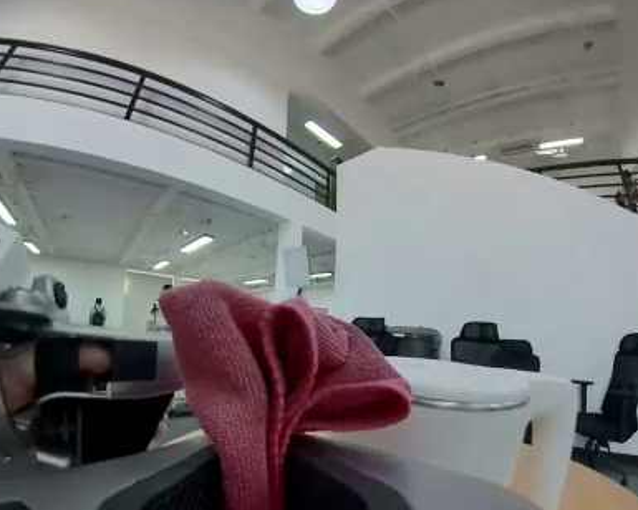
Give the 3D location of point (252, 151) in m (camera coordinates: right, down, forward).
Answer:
(-0.809, -1.375, 3.178)

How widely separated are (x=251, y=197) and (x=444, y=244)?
232.2 cm

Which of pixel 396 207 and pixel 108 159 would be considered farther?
pixel 396 207

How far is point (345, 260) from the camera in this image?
12.485 ft

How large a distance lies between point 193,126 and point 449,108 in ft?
19.236

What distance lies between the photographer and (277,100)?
3844mm

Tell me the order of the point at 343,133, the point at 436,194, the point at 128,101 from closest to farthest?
1. the point at 128,101
2. the point at 436,194
3. the point at 343,133

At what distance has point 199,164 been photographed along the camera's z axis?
2.441 meters

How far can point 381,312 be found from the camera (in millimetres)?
3248

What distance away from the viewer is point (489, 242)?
267.5cm

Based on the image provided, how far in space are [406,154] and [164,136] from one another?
3036mm

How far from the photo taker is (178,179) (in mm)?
2278

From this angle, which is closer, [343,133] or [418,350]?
[418,350]

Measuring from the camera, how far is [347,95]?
5.230 m

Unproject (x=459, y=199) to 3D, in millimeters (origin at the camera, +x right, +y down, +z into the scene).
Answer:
(1685, -695, 2989)

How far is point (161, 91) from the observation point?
233.0cm

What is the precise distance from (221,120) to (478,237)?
3.260m
